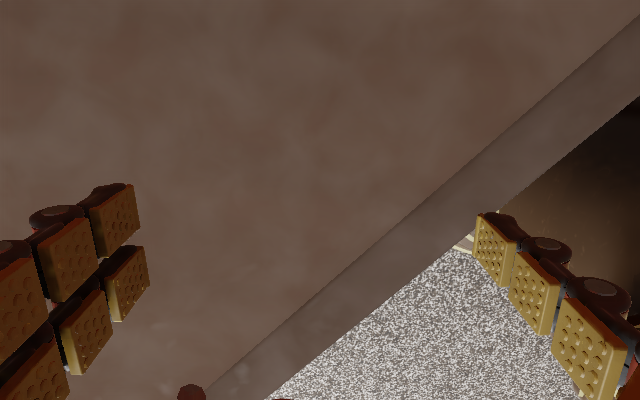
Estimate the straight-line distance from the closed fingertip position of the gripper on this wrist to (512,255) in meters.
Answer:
0.075

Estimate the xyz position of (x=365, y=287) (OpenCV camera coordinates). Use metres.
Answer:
(0.029, 0.056, 0.265)

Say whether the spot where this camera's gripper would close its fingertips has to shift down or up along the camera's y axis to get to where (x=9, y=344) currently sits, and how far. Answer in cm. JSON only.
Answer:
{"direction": "down", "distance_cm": 2.0}

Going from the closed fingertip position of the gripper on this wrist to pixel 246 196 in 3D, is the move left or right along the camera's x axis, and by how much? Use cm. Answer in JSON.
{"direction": "left", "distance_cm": 3.8}

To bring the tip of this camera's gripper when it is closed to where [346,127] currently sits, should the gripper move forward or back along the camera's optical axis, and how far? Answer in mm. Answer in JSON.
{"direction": "forward", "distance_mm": 61}

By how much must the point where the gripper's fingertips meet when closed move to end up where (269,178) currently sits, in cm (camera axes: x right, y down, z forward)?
(-2.4, -2.6, 7.1)

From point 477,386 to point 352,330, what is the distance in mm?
455

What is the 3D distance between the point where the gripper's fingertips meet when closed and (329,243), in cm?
8.8

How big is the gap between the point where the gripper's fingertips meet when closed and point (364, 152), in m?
0.083

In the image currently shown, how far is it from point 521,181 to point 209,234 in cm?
18.6

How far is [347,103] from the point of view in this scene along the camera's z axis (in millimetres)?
225

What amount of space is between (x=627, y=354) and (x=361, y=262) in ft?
0.547

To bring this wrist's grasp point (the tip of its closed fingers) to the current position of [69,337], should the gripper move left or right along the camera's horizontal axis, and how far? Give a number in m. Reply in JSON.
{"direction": "left", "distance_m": 0.068}

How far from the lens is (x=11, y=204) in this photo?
0.798 ft

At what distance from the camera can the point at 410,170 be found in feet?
0.783

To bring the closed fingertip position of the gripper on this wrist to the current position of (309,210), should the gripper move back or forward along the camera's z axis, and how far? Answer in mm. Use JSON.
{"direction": "forward", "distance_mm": 79}

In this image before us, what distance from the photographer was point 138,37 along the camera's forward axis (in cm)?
21.2

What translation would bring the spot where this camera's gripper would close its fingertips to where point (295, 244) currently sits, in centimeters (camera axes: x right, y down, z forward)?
(-1.1, 1.3, 8.7)

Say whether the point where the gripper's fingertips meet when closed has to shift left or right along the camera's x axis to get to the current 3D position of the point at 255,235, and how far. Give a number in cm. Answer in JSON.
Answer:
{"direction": "left", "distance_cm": 3.4}

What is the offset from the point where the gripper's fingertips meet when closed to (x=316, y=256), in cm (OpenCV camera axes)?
(0.2, 2.1, 9.0)
